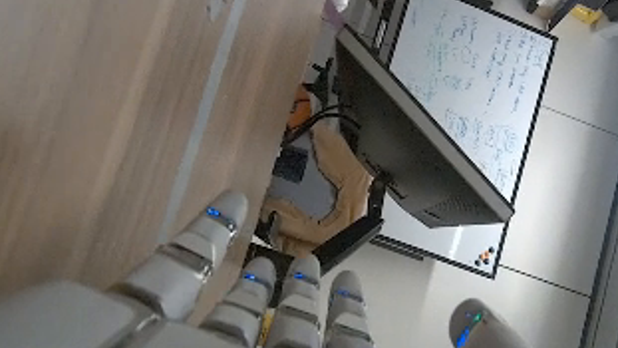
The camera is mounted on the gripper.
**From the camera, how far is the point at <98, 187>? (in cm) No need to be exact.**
Looks like 20 centimeters.

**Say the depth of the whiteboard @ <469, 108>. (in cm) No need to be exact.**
I'd estimate 212 centimeters.

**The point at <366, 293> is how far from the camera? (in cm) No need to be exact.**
223 centimeters or so.

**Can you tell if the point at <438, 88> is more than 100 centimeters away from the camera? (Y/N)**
Y

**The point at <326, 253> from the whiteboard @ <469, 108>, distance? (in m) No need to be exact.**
It's about 1.54 meters.

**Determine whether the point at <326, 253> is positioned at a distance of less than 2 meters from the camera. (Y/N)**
Y

